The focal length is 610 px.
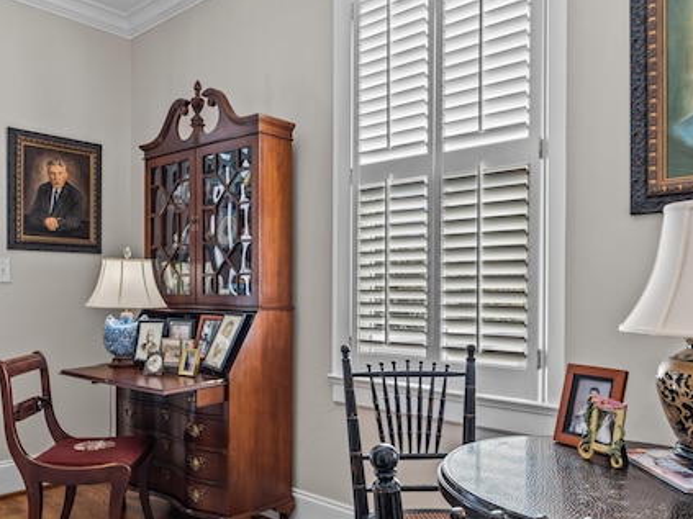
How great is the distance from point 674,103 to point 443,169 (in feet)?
2.56

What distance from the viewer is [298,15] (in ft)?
9.72

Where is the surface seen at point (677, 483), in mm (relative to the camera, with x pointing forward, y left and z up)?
(1289, -667, -457)

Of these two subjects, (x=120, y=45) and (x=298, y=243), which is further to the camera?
(x=120, y=45)

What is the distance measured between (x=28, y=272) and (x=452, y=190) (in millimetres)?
2398

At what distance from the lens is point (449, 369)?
2.36m

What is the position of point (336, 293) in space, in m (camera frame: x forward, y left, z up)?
(2.71, 0.05, -0.15)

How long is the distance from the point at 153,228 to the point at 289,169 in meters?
0.84

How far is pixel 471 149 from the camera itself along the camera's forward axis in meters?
2.36

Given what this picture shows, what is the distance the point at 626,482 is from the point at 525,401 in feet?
2.68

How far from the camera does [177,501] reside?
8.61ft

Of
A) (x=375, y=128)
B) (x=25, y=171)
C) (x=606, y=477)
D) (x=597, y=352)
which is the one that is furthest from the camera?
(x=25, y=171)

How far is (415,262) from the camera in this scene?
247 cm

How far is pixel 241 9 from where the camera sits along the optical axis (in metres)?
3.22

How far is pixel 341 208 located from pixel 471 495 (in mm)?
1663

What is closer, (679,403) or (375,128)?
(679,403)

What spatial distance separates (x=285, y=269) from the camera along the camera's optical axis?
2.83 meters

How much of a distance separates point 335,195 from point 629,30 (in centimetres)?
124

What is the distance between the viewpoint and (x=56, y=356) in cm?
341

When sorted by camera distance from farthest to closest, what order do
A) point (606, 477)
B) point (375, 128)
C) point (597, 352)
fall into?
point (375, 128)
point (597, 352)
point (606, 477)

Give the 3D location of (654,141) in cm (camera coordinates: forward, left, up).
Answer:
(195, -91, 35)

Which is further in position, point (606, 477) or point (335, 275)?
point (335, 275)

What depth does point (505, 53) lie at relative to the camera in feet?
7.47
